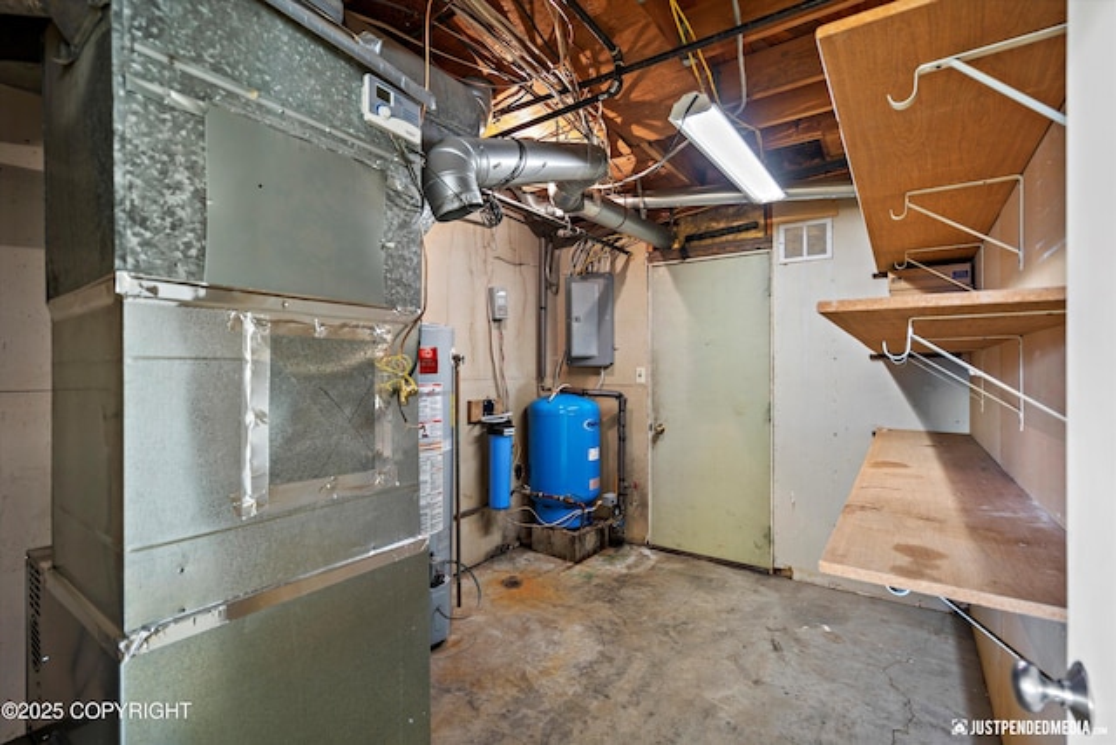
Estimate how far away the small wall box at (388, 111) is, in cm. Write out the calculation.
Endpoints: (364, 75), (420, 145)
True size ≈ 26.0 cm
Size in pixels = √((420 − 364)² + (145 − 75)²) = 90 px
Focal length ≈ 490 px
Depth = focal length × true size / size in pixels = 490 × 26.0 / 90 = 141.6 cm
